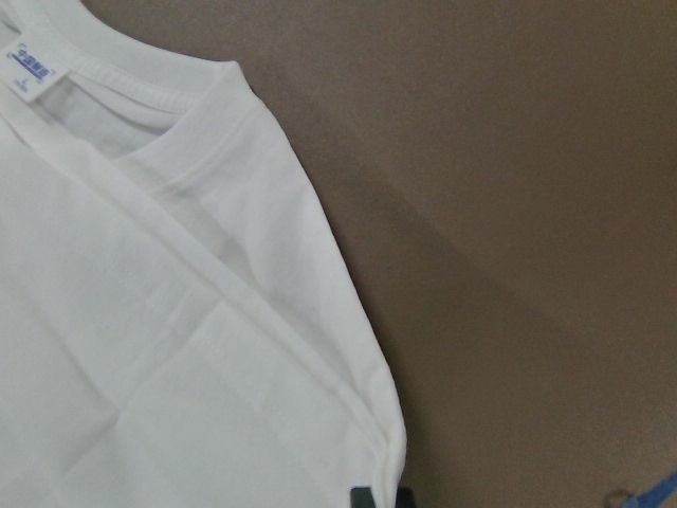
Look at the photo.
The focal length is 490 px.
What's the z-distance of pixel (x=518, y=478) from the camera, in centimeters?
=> 19.5 cm
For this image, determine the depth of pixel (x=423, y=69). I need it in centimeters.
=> 21.2 cm
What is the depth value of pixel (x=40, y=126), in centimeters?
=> 22.9 cm
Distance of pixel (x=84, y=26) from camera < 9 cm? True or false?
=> false
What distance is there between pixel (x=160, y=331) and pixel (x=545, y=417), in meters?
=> 0.165 m
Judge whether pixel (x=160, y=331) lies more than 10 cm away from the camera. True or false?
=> true
